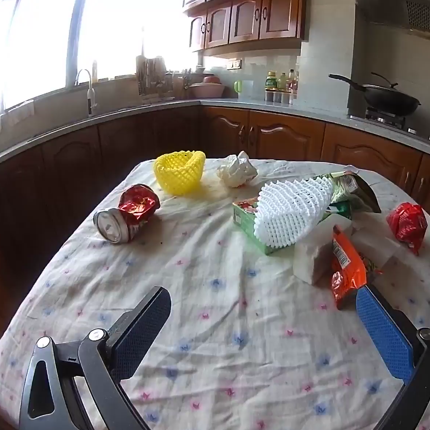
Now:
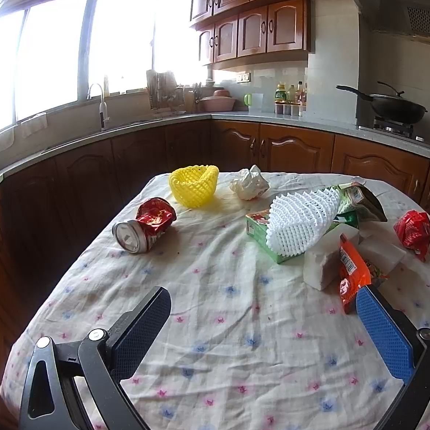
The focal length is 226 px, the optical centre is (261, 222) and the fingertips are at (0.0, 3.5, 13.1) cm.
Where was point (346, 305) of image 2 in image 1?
[339, 301]
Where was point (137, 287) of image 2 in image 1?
[118, 280]
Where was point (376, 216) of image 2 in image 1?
[370, 207]
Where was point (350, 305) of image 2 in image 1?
[343, 301]
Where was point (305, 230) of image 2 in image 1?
[296, 220]
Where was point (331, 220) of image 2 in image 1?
[323, 210]
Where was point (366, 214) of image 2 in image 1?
[359, 205]
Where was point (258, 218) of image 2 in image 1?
[246, 206]
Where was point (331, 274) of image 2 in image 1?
[322, 268]
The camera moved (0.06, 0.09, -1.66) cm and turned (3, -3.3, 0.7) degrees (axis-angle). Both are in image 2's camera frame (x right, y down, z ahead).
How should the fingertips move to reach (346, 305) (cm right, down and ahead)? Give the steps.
Same point in image 1: (339, 301)
Lens distortion: too large to triangulate
Estimated depth: about 21.0 cm
Right of the camera: about 8.7 cm
Down from the camera: about 8.6 cm
From the fingertips = (right, down, depth) - fingertips = (8.7, 8.6, 21.0) - (0.0, 3.5, 13.1) = (8.7, 5.1, 7.9) cm
If I closed now, would that point be between the fingertips? no
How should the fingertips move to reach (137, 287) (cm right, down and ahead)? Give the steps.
Same point in image 1: (118, 280)
Lens distortion: too large to triangulate
Estimated depth: about 23.2 cm
Right of the camera: about -14.9 cm
Down from the camera: about 7.8 cm
From the fingertips = (right, down, depth) - fingertips = (-14.9, 7.8, 23.2) - (0.0, 3.5, 13.1) = (-14.9, 4.3, 10.1) cm
If I closed now, would that point be between the fingertips? no
